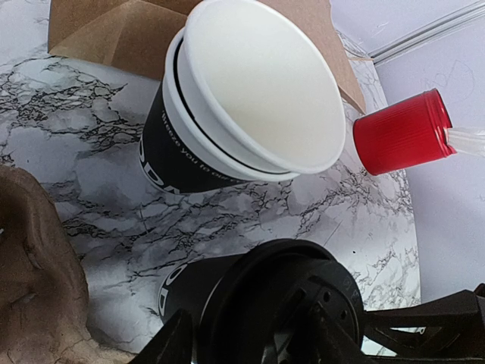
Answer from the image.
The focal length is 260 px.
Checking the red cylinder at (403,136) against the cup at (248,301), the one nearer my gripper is the cup.
